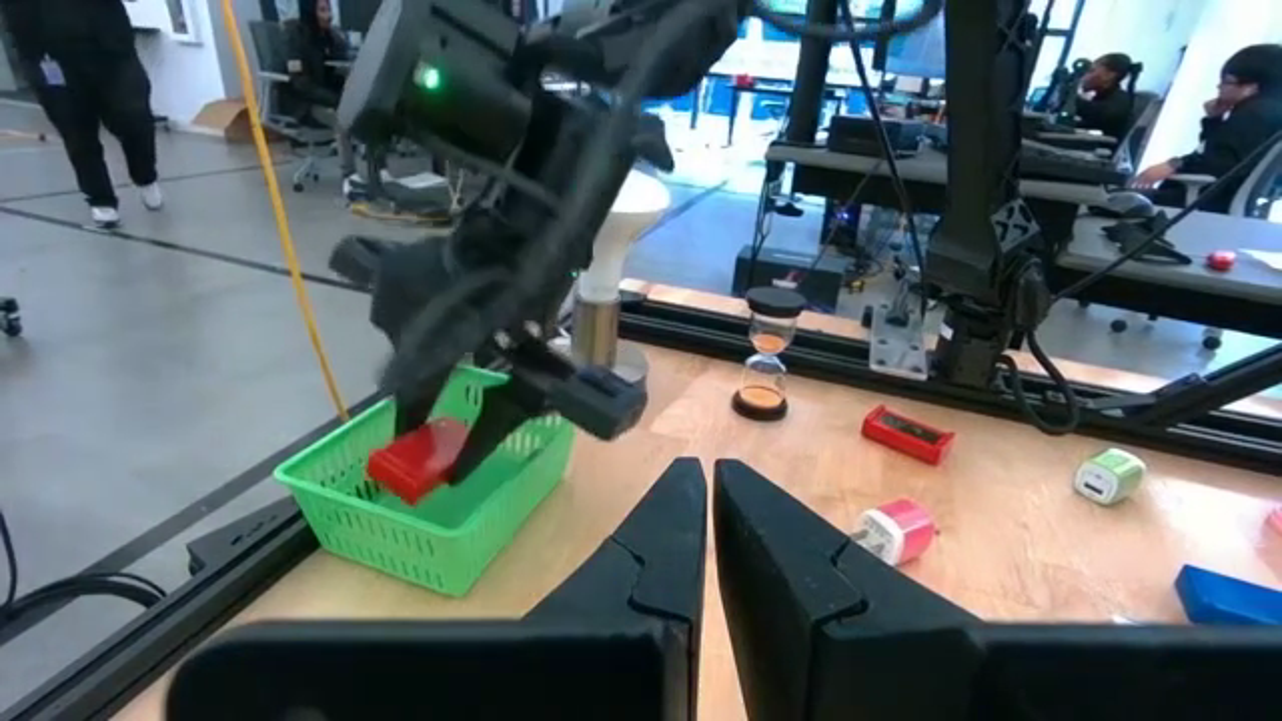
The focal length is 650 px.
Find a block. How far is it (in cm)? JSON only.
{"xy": [411, 467], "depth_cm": 33.4}
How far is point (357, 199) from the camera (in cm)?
409.1
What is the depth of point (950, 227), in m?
0.527
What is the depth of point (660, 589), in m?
0.064
